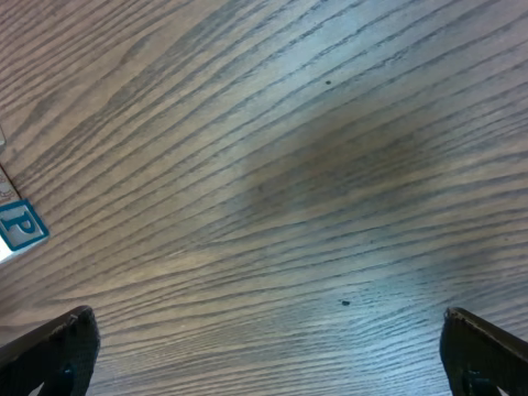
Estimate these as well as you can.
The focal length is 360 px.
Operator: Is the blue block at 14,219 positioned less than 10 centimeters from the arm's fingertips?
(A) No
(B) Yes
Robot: A
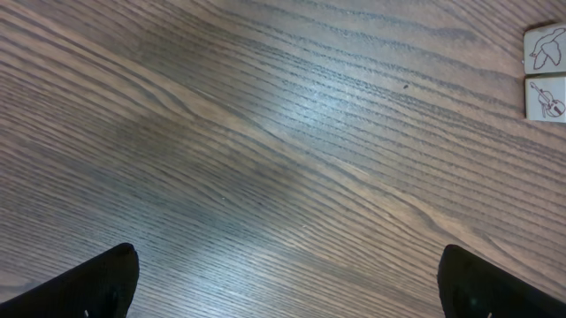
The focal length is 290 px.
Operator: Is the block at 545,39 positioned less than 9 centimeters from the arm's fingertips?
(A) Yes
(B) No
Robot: B
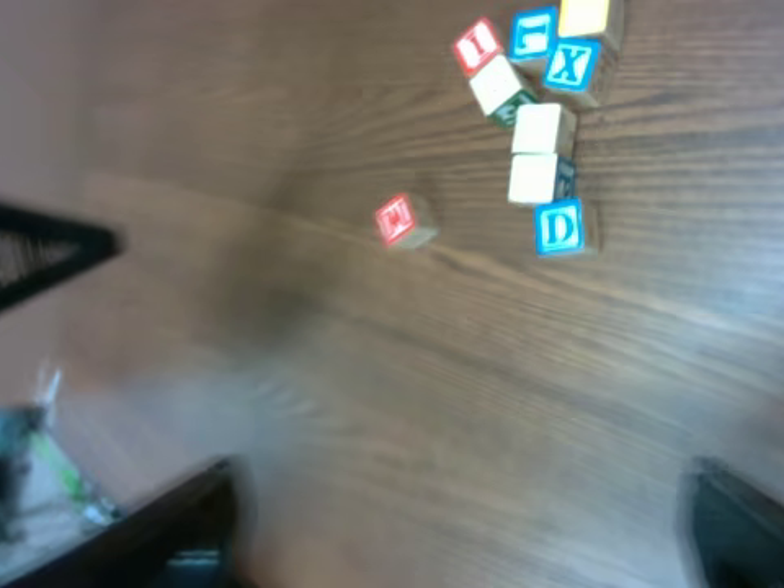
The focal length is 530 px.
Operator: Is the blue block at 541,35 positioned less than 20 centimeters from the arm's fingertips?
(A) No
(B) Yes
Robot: A
